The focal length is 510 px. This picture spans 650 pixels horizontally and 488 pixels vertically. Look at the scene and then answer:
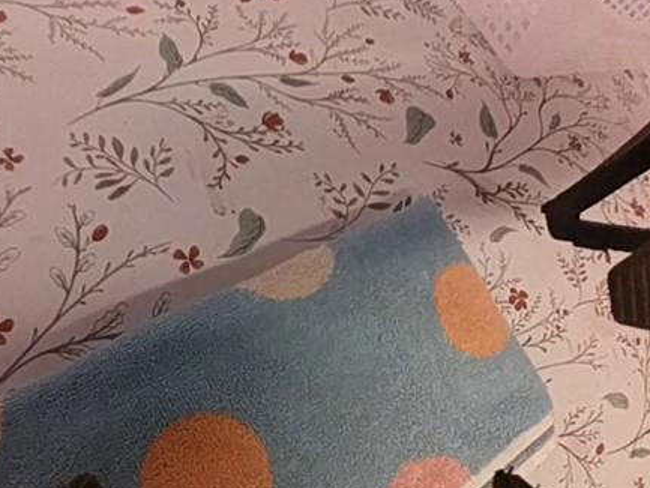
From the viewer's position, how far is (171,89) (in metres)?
0.238

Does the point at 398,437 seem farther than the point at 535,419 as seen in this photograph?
No

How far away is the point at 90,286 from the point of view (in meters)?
0.184

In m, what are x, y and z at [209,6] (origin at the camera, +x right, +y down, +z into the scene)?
(-0.066, -0.139, 0.273)

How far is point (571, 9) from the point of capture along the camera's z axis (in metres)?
0.270

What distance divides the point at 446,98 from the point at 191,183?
0.585 feet

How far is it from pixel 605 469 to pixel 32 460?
27.7 cm

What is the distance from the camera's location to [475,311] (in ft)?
0.764

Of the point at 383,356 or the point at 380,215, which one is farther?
the point at 380,215

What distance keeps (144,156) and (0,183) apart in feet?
0.216

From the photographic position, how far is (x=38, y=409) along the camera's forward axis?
14.0 centimetres

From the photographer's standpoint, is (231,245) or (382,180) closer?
(231,245)

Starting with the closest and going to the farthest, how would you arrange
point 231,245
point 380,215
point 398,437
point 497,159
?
point 398,437 < point 231,245 < point 380,215 < point 497,159

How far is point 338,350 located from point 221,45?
17.5cm

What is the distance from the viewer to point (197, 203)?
0.712 feet

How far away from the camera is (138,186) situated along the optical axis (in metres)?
0.210

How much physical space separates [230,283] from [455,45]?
251mm

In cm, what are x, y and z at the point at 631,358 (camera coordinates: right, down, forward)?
(19.6, 7.2, 28.2)

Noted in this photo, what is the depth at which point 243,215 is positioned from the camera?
223 millimetres

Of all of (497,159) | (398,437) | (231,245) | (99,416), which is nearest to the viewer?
(99,416)

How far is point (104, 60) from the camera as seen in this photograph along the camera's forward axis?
0.231 metres

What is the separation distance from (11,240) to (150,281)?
6.1 cm

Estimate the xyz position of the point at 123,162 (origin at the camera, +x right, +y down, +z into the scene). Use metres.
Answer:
(-0.088, -0.036, 0.212)
